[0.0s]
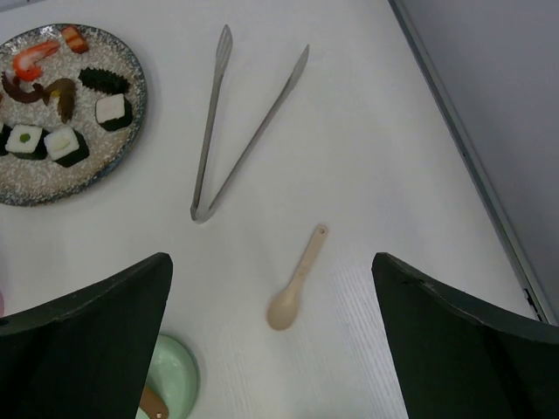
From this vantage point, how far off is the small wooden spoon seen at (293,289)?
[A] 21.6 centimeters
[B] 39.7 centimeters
[B] 39.7 centimeters
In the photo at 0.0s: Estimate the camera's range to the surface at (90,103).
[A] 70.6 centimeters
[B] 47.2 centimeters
[B] 47.2 centimeters
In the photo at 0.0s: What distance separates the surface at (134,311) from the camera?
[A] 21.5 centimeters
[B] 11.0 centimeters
[B] 11.0 centimeters
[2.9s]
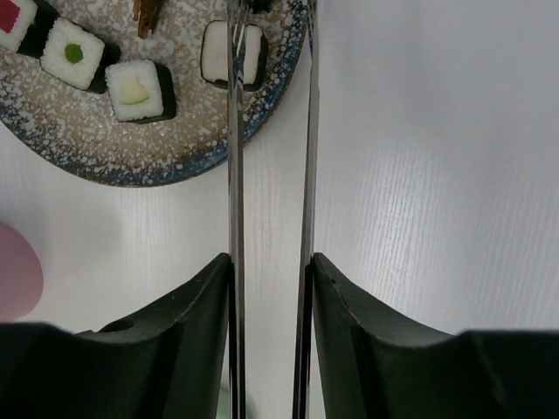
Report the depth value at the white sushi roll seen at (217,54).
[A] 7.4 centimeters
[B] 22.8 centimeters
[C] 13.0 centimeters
[B] 22.8 centimeters
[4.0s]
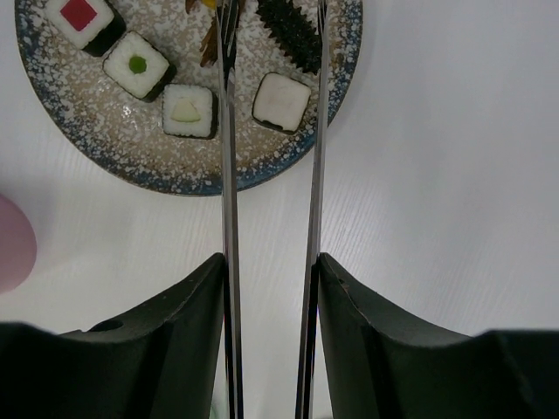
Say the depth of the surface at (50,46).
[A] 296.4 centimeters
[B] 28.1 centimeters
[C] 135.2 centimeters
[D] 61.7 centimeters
[B] 28.1 centimeters
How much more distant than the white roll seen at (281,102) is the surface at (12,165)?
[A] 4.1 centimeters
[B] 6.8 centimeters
[A] 4.1 centimeters
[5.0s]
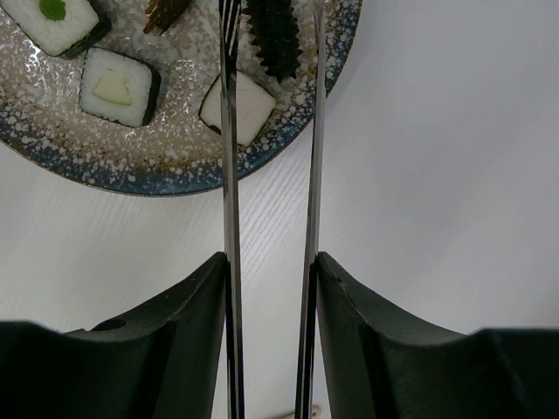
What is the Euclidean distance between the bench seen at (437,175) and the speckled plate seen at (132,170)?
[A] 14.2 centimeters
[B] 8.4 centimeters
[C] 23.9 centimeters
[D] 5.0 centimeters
[C] 23.9 centimeters
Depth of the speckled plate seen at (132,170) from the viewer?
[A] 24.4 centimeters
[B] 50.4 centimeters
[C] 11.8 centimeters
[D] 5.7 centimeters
[A] 24.4 centimeters
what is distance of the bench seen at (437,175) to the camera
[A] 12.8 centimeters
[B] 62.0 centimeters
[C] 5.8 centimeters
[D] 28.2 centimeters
[D] 28.2 centimeters
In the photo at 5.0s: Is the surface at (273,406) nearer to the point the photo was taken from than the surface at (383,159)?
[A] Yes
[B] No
[B] No
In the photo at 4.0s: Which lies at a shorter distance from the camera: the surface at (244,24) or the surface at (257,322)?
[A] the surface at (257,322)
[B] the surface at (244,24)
[B] the surface at (244,24)
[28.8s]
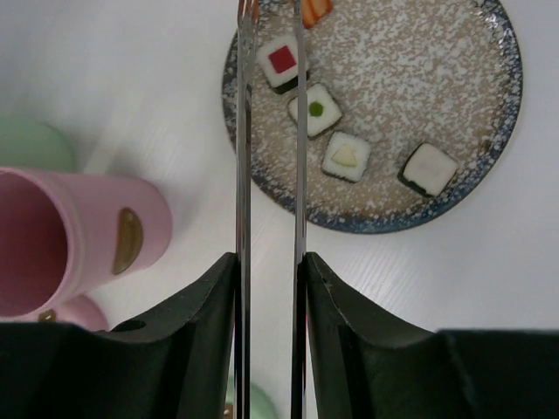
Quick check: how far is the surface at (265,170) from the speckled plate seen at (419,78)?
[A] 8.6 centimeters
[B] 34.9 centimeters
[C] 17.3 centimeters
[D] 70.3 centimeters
[C] 17.3 centimeters
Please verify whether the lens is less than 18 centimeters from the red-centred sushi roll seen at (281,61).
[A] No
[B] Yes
[A] No
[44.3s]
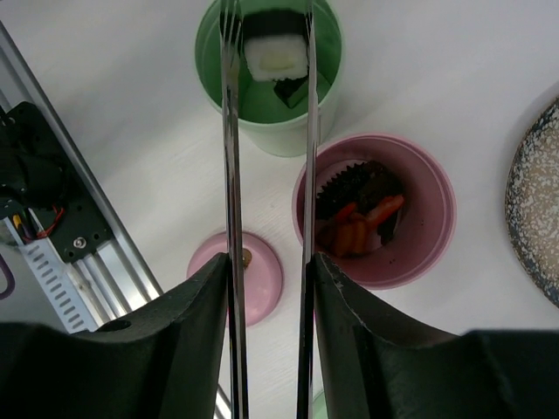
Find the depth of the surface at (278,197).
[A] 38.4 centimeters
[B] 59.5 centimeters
[A] 38.4 centimeters
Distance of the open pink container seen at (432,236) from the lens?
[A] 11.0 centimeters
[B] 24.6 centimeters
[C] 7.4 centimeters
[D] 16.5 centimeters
[B] 24.6 centimeters
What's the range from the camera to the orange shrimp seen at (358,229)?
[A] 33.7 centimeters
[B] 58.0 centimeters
[A] 33.7 centimeters
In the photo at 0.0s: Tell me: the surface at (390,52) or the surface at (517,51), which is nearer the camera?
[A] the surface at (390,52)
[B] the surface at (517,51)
[B] the surface at (517,51)
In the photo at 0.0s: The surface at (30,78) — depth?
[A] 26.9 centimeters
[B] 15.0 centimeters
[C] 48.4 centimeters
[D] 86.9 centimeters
[C] 48.4 centimeters
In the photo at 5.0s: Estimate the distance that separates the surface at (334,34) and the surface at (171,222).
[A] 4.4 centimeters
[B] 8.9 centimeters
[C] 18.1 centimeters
[C] 18.1 centimeters
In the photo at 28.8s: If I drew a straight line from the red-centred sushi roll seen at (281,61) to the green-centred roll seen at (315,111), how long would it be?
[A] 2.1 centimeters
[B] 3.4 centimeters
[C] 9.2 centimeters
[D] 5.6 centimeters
[D] 5.6 centimeters
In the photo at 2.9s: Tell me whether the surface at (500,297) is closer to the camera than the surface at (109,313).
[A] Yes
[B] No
[A] Yes
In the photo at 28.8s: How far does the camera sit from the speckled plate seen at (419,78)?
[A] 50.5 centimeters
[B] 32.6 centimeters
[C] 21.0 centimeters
[B] 32.6 centimeters
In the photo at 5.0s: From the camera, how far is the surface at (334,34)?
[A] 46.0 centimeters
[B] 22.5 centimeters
[B] 22.5 centimeters
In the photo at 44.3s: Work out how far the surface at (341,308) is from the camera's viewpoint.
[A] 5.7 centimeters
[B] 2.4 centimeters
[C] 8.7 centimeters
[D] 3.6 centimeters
[C] 8.7 centimeters
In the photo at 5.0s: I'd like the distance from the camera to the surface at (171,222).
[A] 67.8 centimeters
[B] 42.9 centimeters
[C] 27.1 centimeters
[C] 27.1 centimeters
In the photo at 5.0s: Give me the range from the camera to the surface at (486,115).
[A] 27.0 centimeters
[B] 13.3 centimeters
[A] 27.0 centimeters
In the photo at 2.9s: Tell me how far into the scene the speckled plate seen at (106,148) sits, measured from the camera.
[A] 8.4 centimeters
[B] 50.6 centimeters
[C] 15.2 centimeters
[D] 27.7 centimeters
[D] 27.7 centimeters
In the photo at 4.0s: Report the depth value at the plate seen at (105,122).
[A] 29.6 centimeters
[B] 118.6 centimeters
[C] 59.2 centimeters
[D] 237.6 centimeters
[A] 29.6 centimeters
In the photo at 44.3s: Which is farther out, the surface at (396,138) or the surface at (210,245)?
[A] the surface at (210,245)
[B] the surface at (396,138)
[A] the surface at (210,245)
